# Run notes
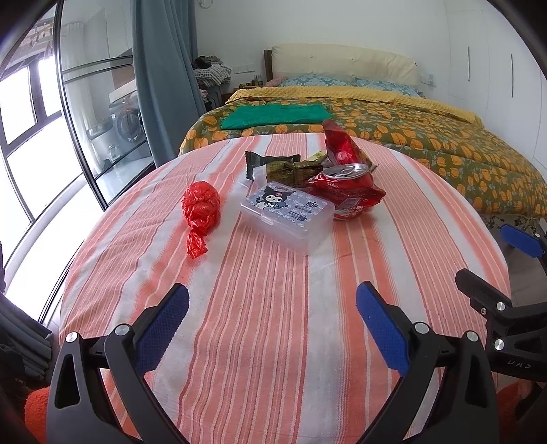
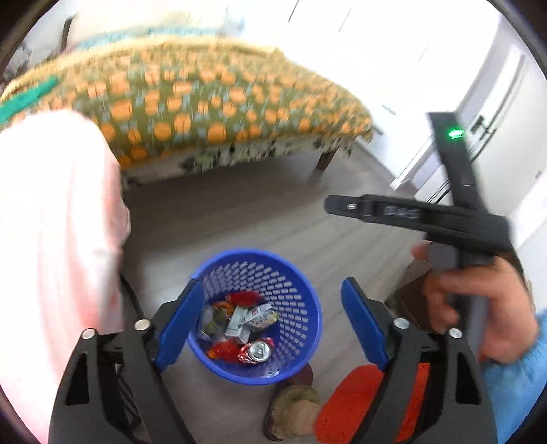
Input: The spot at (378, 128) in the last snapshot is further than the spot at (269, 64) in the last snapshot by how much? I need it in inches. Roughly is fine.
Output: 26 in
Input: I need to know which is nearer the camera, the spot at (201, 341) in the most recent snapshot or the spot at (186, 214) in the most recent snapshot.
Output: the spot at (201, 341) in the most recent snapshot
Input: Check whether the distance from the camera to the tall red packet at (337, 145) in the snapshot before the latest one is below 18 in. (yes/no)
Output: yes
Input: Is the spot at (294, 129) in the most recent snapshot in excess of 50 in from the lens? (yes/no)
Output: no
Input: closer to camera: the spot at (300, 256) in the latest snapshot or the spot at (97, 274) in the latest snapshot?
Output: the spot at (97, 274) in the latest snapshot
